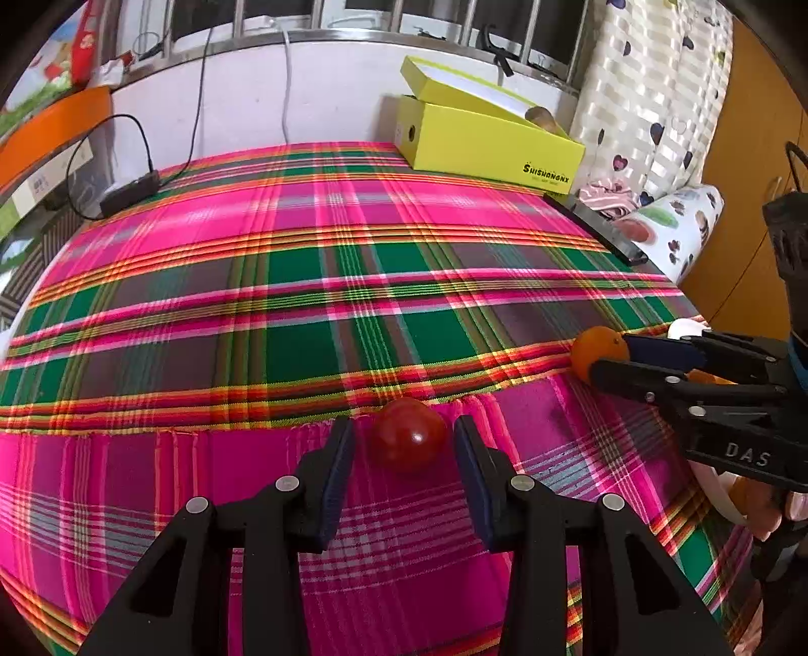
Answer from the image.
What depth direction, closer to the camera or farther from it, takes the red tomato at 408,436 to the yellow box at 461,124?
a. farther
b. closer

a

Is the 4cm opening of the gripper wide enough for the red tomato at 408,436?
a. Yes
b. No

a

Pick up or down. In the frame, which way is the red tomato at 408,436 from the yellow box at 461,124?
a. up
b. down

b

